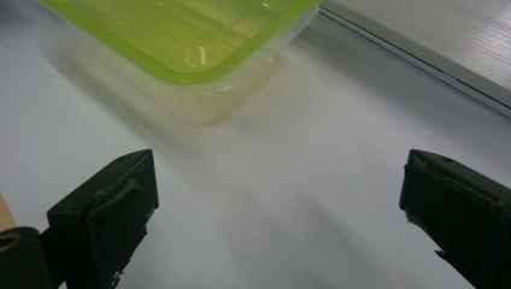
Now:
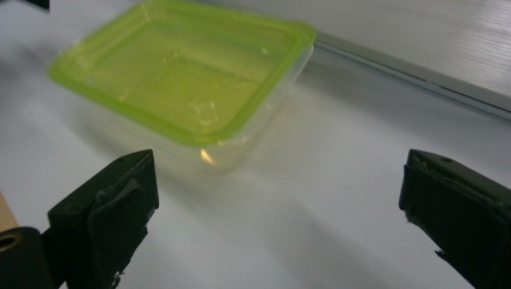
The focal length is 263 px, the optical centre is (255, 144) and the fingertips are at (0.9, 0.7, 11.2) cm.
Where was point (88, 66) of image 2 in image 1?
out of view
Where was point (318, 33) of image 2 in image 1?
out of view
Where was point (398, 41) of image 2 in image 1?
[419, 26]
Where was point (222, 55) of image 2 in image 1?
[219, 3]
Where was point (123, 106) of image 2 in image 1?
[112, 38]
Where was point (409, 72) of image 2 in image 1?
[426, 60]
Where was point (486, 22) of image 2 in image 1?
[510, 21]
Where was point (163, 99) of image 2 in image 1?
[152, 39]
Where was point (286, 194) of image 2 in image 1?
[273, 160]
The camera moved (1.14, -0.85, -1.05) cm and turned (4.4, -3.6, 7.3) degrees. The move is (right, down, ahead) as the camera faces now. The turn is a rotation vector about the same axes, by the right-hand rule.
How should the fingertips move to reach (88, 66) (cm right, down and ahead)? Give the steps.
Same point in image 1: out of view, so can't triangulate
Estimated depth ≈ 18.4 cm
Right of the camera = (x − centre x) × depth / focal length = (88 − 255) × 18.4 / 263 = -11.7 cm
Down from the camera = (y − centre y) × depth / focal length = (66 − 144) × 18.4 / 263 = -5.5 cm
Offset = (right, down, depth) − fingertips = (-11.7, -5.5, 18.4) − (0.9, 0.7, 11.2) = (-12.6, -6.2, 7.2) cm
Between the fingers? no
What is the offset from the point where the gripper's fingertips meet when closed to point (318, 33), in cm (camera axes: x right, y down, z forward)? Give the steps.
Same point in image 1: out of view, so can't triangulate
Estimated depth ≈ 22.1 cm
Right of the camera = (x − centre x) × depth / focal length = (318 − 255) × 22.1 / 263 = 5.3 cm
Down from the camera = (y − centre y) × depth / focal length = (33 − 144) × 22.1 / 263 = -9.3 cm
Offset = (right, down, depth) − fingertips = (5.3, -9.3, 22.1) − (0.9, 0.7, 11.2) = (4.4, -10.0, 10.9) cm
Between the fingers? no
